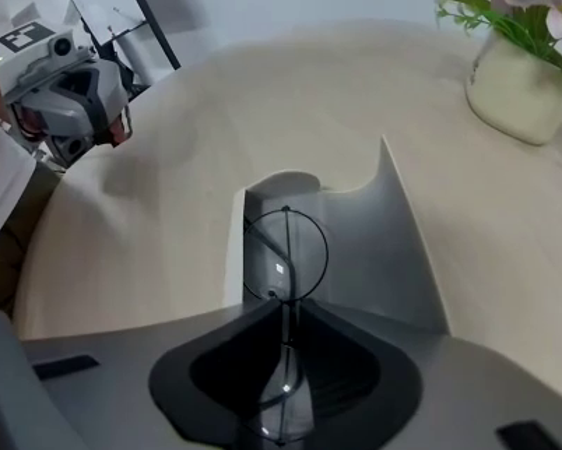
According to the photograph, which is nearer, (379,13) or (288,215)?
(288,215)

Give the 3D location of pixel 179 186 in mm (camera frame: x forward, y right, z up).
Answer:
(187, -96, 35)

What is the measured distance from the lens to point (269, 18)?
0.65 metres

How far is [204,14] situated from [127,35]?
3.842 ft

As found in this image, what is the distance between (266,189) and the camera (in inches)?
5.58

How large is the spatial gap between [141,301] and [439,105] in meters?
0.32

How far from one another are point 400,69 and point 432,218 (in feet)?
0.69

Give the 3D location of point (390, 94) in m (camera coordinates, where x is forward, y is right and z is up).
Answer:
(0.178, 0.116, 0.136)

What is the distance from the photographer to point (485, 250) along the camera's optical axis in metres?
0.10

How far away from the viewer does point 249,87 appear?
0.788 ft

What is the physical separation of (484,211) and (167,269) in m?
0.24

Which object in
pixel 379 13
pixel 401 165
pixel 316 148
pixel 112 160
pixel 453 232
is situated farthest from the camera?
pixel 379 13

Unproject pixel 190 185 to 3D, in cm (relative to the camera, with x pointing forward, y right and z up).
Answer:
(18.4, -8.3, 3.5)

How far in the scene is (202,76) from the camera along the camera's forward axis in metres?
0.29

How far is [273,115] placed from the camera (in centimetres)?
20.1

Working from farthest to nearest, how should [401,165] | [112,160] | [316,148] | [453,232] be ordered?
1. [112,160]
2. [316,148]
3. [401,165]
4. [453,232]

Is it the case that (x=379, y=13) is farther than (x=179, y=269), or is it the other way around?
(x=379, y=13)

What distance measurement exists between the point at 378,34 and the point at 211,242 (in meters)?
0.42

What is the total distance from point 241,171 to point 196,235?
0.07 meters

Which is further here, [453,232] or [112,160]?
[112,160]

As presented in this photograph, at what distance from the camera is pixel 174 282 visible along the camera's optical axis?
147 millimetres

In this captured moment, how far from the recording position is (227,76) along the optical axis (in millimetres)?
273

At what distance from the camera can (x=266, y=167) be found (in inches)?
6.75
